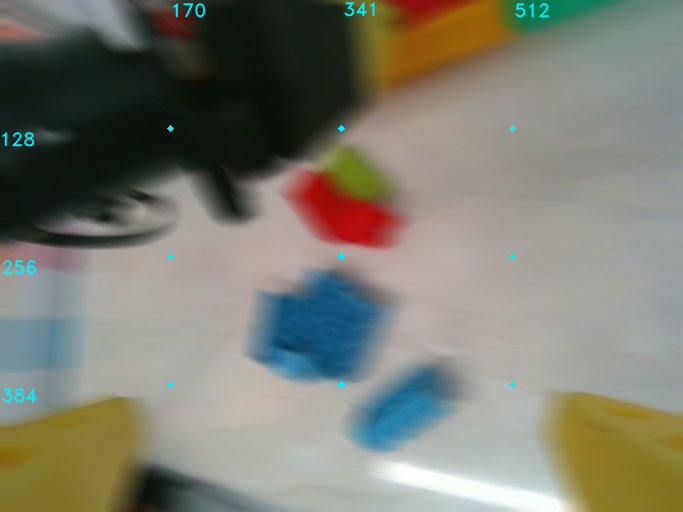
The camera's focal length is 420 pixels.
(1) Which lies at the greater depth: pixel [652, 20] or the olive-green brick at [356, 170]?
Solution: the olive-green brick at [356, 170]
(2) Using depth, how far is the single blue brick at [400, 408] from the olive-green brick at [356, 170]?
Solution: around 183 mm
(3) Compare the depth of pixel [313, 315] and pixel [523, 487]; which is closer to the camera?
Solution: pixel [523, 487]
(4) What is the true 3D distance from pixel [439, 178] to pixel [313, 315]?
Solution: around 145 mm
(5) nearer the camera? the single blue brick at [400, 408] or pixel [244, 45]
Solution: pixel [244, 45]
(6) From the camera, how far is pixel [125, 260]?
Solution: around 608 mm
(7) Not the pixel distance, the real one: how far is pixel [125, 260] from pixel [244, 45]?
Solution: around 556 mm
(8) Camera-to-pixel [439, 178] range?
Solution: around 305 mm
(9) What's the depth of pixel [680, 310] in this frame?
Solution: around 211 mm
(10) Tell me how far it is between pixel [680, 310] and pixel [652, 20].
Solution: around 162 mm
